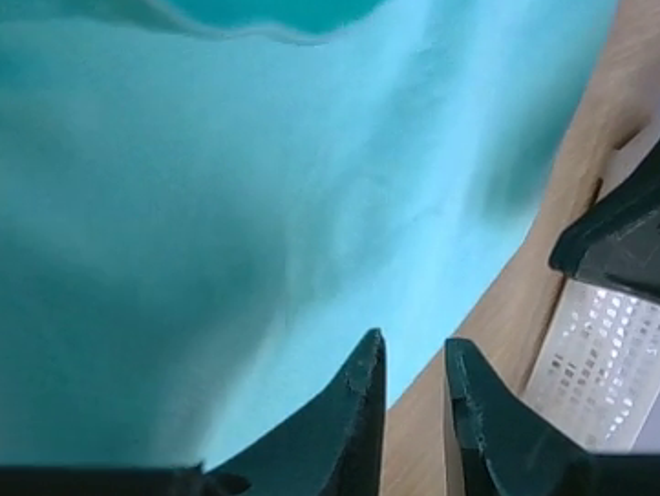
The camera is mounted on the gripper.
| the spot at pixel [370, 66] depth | 159 mm |
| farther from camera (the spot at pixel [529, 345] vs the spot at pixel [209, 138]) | the spot at pixel [529, 345] |
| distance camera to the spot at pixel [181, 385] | 143 mm |
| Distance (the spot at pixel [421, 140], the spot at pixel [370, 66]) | 34 mm |
